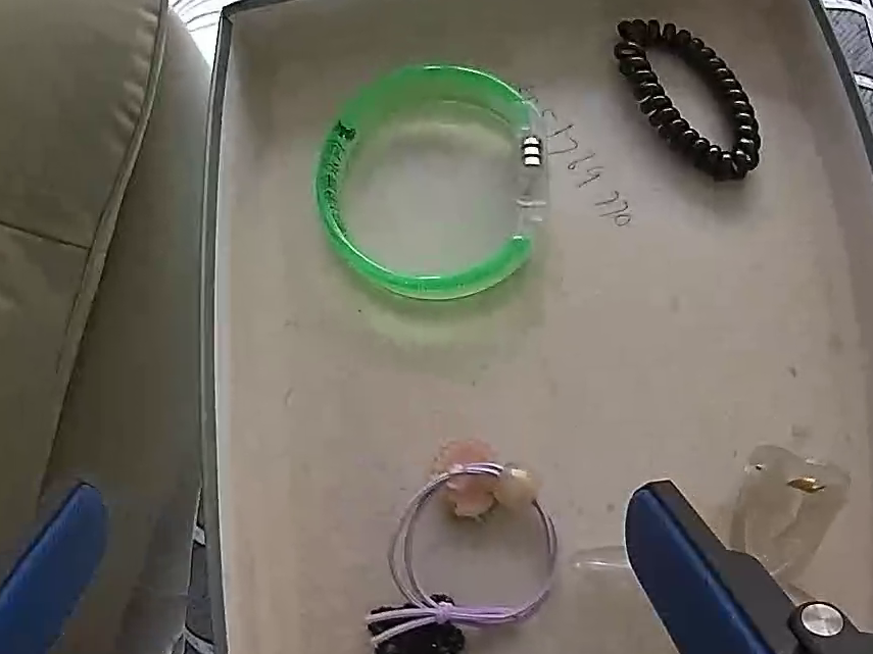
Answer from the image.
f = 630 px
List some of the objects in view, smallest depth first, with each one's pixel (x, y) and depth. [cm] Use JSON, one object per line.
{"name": "clear plastic hair clip", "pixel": [786, 503], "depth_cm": 15.7}
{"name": "purple hair tie", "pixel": [420, 610], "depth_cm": 16.9}
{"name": "black beaded bracelet", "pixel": [637, 36], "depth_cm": 19.0}
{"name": "green bracelet", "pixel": [399, 91], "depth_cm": 20.4}

